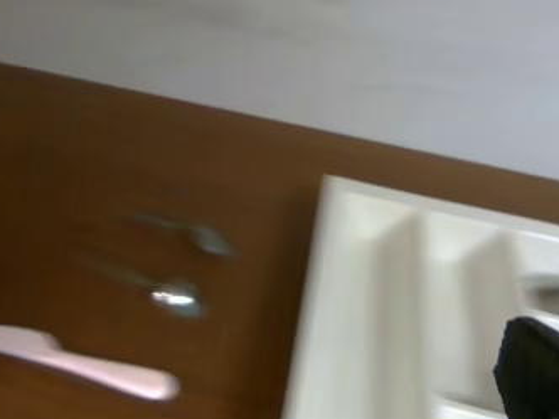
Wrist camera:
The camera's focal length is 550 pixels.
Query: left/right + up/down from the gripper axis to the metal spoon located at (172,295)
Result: The gripper should go 6.1 cm to the left and 24.0 cm down.
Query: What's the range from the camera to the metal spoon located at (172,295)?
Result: That's 46.7 cm.
